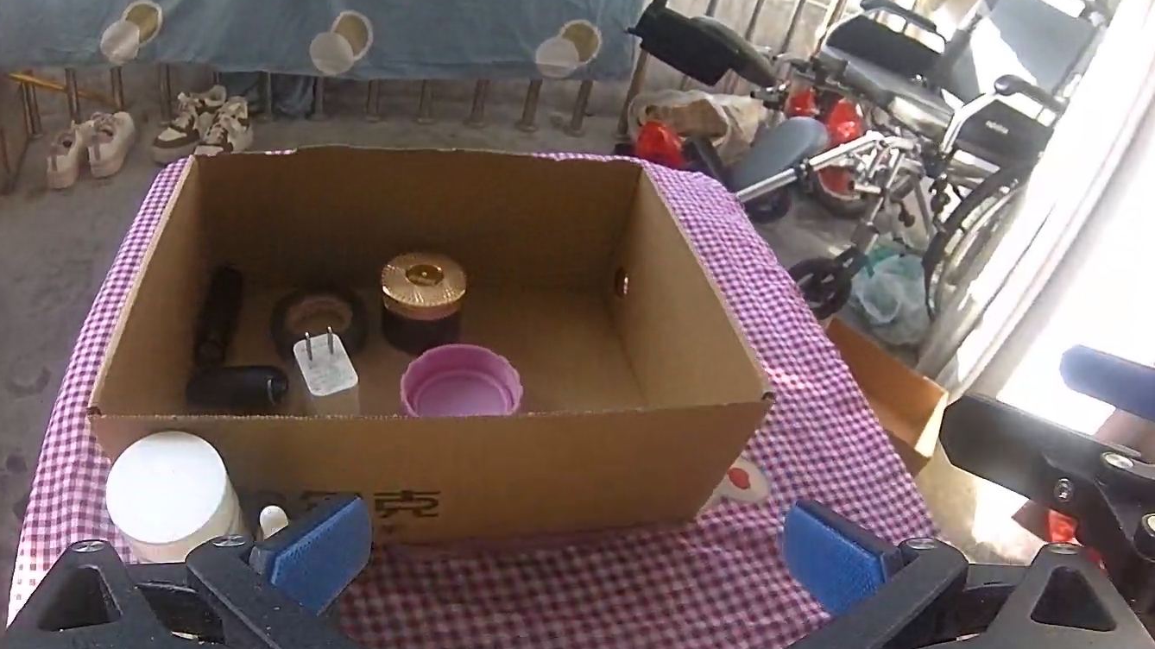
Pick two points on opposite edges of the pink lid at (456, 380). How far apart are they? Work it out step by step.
True size ≈ 6.8 cm
Edge pixels: (400, 380), (520, 380)
Apparent size = 520 - 400 = 120 px
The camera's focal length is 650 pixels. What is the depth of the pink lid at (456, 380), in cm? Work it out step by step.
Distance from the camera = focal length · true size / apparent size = 650 · 6.8 / 120 = 36.8 cm
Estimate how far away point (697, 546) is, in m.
0.341
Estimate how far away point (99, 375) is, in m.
0.208
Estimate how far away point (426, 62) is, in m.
1.420
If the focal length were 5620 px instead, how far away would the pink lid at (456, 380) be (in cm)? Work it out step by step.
Distance from the camera = focal length · true size / apparent size = 5620 · 6.8 / 120 = 318.5 cm
